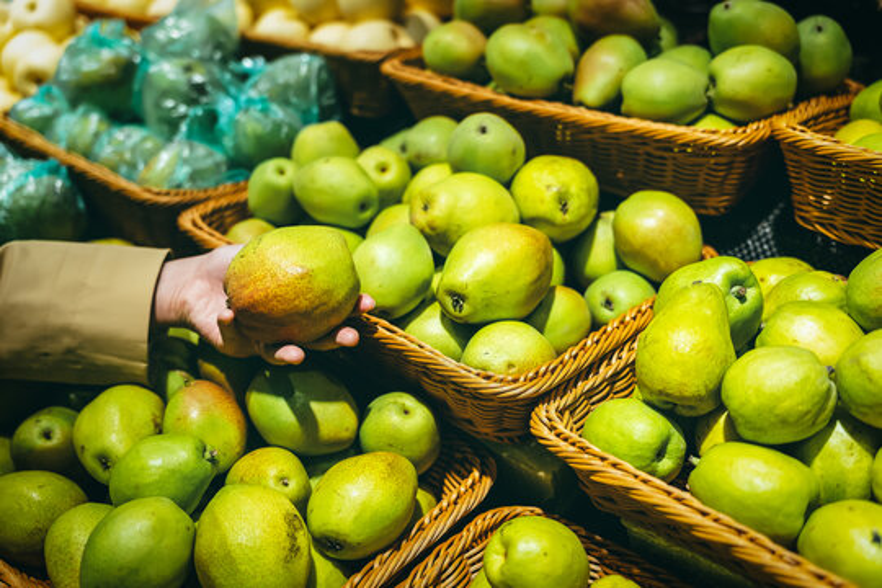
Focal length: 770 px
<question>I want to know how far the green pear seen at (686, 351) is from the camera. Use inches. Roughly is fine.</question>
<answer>21 in.</answer>
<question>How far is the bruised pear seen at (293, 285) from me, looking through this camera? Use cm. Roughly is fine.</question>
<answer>57 cm.</answer>
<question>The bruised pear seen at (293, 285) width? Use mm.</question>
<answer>88 mm.</answer>
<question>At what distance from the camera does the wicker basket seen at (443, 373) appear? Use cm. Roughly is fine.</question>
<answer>59 cm.</answer>
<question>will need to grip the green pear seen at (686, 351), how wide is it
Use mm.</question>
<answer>69 mm.</answer>
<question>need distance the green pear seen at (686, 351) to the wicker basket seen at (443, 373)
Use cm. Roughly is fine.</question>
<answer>18 cm.</answer>
